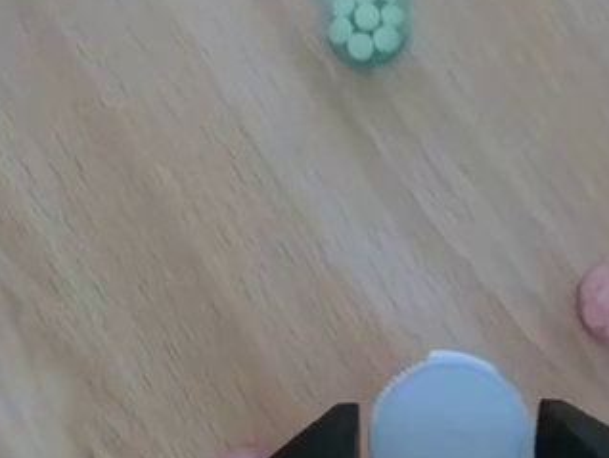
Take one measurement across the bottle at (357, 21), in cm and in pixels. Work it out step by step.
Physical size: about 2.2 cm
Edges: (324, 21), (408, 21)
Size in the image = 408 - 324 = 84 px
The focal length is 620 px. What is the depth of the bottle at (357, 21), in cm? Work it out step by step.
Depth = focal length * physical size / size in the image = 620 * 2.2 / 84 = 16.2 cm
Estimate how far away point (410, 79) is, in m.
0.164
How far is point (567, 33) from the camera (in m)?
0.165
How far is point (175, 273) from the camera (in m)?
0.160
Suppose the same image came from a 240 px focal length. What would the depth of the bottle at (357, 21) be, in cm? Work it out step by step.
Depth = focal length * physical size / size in the image = 240 * 2.2 / 84 = 6.3 cm
